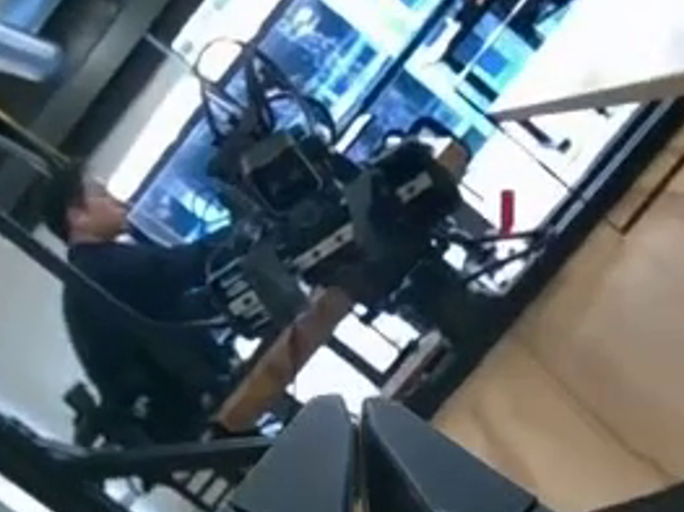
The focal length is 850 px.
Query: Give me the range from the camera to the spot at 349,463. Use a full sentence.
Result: The estimated depth of the spot at 349,463 from the camera is 8.4cm.
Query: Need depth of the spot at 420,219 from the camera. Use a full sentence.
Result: Along the camera's viewing axis, the spot at 420,219 is 60.0cm out.
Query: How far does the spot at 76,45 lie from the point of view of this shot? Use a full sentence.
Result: The camera is separated from the spot at 76,45 by 321.3cm.
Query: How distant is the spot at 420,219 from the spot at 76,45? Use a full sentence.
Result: The 3D distance between the spot at 76,45 and the spot at 420,219 comes to 292.9cm.
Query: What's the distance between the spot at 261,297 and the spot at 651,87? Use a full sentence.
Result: Taking depth into account, the spot at 261,297 and the spot at 651,87 are 30.4cm apart.
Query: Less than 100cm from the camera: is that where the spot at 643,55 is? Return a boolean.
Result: True
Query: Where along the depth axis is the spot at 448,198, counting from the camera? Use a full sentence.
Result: The distance from the camera to the spot at 448,198 is 59.9cm.
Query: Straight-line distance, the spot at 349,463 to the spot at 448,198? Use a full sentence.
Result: The straight-line distance between the spot at 349,463 and the spot at 448,198 is 52.4cm.
